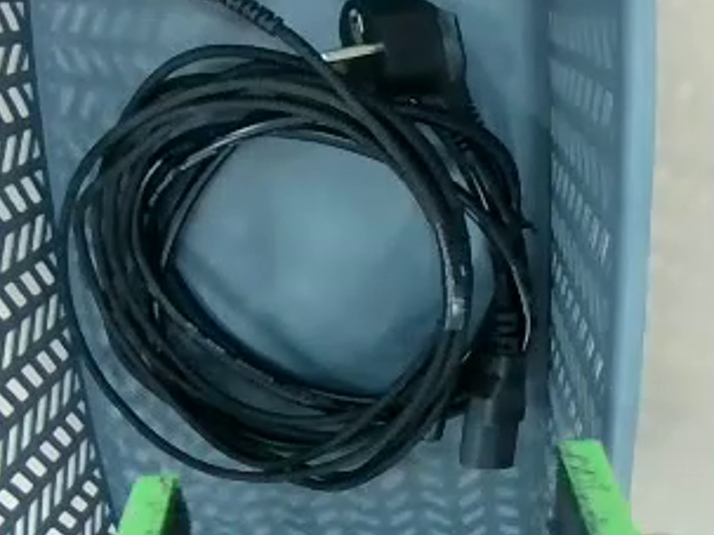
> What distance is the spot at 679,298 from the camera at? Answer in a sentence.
The spot at 679,298 sits 0.329 m from the camera.
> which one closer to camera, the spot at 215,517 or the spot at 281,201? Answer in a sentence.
Weighing the spot at 215,517 against the spot at 281,201 for camera distance, the nearer is the spot at 281,201.
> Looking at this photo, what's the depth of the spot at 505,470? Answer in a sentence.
From where the picture was taken, the spot at 505,470 is about 0.358 m away.
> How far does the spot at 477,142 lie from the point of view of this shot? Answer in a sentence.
As far as I can tell, the spot at 477,142 is 0.297 m from the camera.
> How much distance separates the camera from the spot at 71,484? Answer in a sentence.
Relative to the camera, the spot at 71,484 sits at a depth of 0.350 m.
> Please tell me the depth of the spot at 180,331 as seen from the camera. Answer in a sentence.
From the lens, the spot at 180,331 is about 0.341 m away.
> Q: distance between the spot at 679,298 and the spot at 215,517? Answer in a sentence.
The spot at 679,298 and the spot at 215,517 are 0.228 m apart.
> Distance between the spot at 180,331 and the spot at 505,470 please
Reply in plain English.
Straight-line distance, the spot at 180,331 to the spot at 505,470: 0.150 m.
